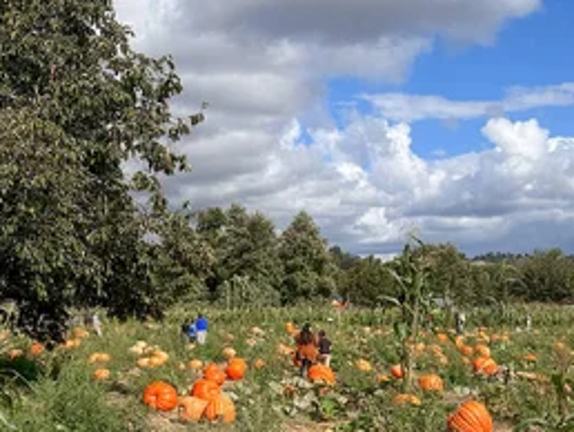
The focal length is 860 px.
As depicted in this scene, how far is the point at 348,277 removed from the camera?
63.2m

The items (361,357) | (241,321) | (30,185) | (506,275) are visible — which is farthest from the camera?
(506,275)

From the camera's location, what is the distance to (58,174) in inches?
364

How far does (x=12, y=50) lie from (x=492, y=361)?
9.52m

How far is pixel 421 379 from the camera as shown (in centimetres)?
1234

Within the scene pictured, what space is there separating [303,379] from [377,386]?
1.09m

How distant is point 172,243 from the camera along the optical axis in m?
11.0

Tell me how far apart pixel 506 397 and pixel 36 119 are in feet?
21.8

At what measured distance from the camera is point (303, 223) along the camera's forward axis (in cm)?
5556

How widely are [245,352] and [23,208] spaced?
7.46 metres

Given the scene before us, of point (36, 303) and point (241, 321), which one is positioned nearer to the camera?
point (36, 303)

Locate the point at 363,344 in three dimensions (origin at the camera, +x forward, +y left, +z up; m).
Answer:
(18.49, -1.66, -2.80)

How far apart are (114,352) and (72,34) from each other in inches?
248

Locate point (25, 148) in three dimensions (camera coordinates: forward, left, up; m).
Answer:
(8.95, 2.73, 0.70)

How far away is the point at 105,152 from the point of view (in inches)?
409

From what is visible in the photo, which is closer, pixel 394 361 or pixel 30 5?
pixel 30 5

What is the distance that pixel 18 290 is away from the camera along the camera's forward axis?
435 inches

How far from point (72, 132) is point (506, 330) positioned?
16909 mm

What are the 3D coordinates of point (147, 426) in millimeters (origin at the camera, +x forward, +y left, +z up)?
(9226, 1530, -2314)

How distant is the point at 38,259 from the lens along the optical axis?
30.2 feet

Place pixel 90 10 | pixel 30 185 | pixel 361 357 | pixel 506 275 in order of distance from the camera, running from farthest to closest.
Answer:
1. pixel 506 275
2. pixel 361 357
3. pixel 90 10
4. pixel 30 185

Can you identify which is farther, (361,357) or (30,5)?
(361,357)

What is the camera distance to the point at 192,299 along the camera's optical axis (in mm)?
39638
